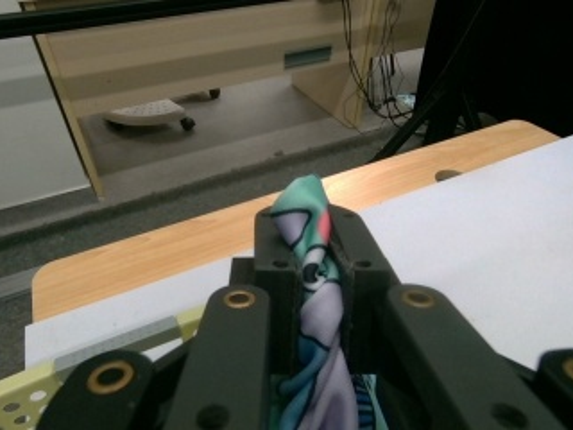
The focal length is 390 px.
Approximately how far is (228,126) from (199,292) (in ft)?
5.015

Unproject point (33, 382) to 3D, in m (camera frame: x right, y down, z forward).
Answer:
(-0.153, 0.101, 0.224)

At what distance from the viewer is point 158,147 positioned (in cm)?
166.0

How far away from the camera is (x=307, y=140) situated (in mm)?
1731

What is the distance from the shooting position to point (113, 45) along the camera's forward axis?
114.8 centimetres

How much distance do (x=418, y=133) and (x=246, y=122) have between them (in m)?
0.785

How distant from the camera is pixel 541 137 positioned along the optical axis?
0.658m

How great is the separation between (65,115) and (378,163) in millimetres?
1044

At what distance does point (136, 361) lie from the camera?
61mm

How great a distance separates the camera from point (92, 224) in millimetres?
1298

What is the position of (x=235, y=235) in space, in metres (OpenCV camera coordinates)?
(-0.061, 0.025, 0.462)

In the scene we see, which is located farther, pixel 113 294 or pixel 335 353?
pixel 113 294

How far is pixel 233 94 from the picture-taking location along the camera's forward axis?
2.051 meters

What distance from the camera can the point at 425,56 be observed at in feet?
4.775

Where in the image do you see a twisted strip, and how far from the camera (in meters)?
(310, 269), 0.089 meters

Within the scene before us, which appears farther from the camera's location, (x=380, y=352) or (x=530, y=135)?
(x=530, y=135)

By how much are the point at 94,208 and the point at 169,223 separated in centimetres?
29.3

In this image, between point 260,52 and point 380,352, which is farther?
point 260,52
